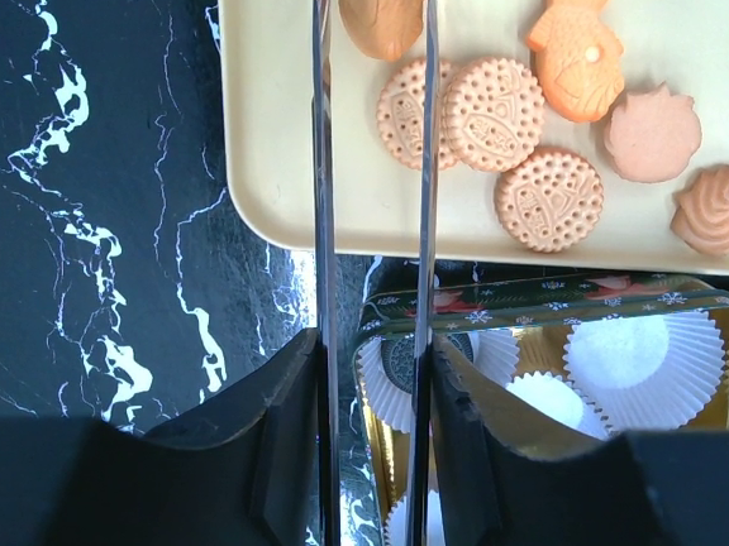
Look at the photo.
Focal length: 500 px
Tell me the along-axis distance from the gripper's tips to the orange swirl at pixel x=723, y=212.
The fingertips would come level with the orange swirl at pixel x=723, y=212 after a forward move of 8.7 centimeters.
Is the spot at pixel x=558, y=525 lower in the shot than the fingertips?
Yes.
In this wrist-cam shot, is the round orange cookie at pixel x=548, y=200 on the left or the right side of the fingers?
The lateral correction needed for the round orange cookie at pixel x=548, y=200 is to the right.
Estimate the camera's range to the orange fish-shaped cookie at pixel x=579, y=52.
The camera is separated from the orange fish-shaped cookie at pixel x=579, y=52 by 20.2 centimeters.
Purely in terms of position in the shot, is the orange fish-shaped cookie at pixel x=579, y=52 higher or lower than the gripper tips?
The orange fish-shaped cookie at pixel x=579, y=52 is higher in the shot.
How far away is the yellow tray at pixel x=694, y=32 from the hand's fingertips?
The yellow tray at pixel x=694, y=32 sits 19.7 centimeters from the gripper's fingertips.
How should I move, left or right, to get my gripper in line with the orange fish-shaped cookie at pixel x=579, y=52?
To reach the orange fish-shaped cookie at pixel x=579, y=52, the hand has to go right.
